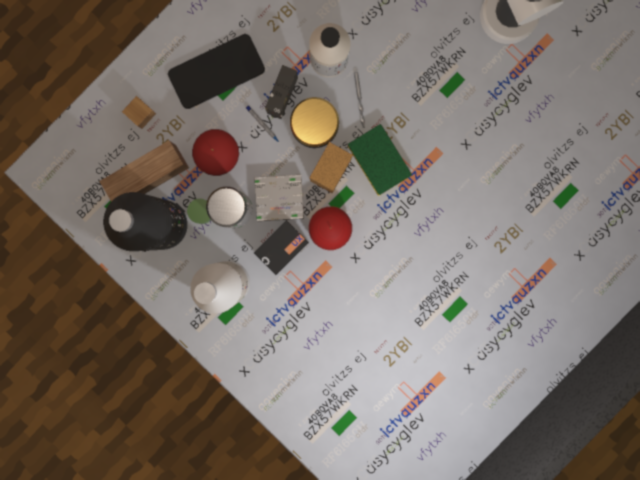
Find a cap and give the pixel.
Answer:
(198,211)

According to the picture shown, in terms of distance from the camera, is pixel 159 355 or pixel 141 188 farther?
pixel 159 355

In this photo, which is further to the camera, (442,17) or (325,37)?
(442,17)

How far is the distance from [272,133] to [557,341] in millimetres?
617

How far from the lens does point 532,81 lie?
1.466 metres

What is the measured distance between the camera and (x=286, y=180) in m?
1.442

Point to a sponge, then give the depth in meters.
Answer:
(379, 159), 1.442 meters

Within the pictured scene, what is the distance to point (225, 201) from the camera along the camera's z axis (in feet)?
4.409

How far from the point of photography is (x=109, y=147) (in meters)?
1.466

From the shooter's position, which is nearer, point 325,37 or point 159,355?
point 325,37

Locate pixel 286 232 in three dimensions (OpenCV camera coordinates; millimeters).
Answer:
(-57, -13, 1413)

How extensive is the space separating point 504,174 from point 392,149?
0.204 metres

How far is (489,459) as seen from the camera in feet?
4.744

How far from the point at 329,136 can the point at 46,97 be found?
4.130ft

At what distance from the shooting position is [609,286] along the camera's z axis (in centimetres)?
146.6

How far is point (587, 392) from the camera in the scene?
52.47 inches

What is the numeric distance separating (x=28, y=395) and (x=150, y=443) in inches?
14.67

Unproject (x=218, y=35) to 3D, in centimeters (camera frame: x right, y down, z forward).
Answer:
(-17.8, -35.8, 146.6)

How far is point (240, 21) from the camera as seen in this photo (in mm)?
1466
